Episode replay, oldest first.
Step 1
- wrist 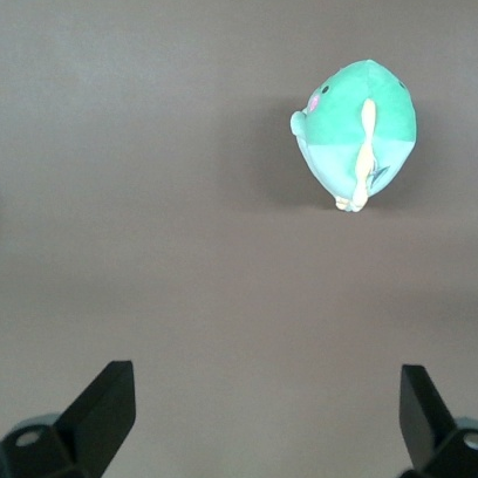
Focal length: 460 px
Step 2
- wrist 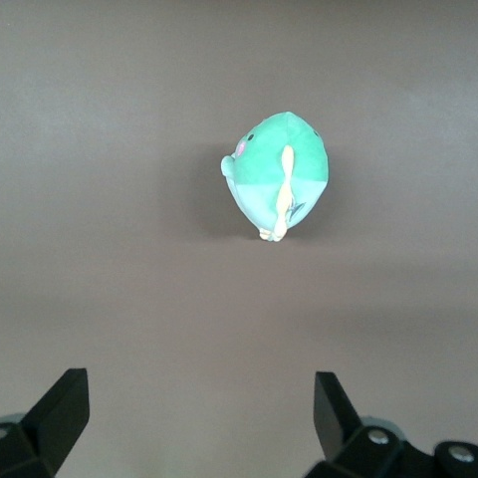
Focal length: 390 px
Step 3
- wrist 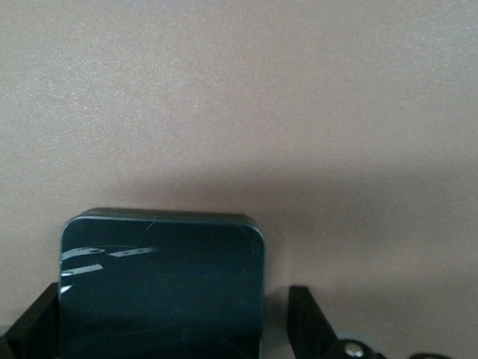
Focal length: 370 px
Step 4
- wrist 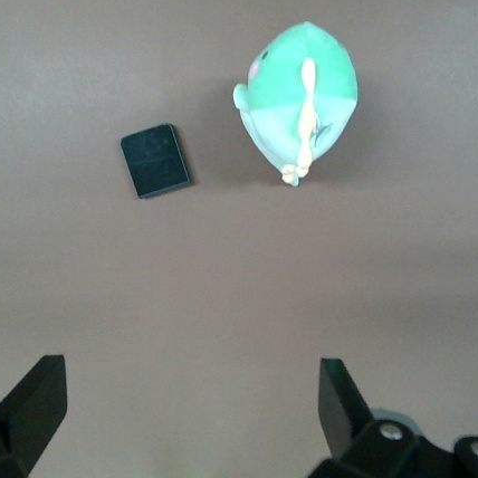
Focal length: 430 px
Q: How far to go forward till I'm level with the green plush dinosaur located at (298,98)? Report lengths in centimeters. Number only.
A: 22.4
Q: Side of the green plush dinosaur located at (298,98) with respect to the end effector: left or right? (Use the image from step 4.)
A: right
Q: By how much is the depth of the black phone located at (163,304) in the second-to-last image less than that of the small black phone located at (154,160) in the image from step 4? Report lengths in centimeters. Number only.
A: 43.8
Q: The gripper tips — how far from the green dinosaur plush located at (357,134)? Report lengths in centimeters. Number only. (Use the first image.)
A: 26.2
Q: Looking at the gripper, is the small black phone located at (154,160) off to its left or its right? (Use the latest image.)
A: left
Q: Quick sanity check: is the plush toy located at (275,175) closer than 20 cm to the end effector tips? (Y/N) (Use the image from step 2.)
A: N
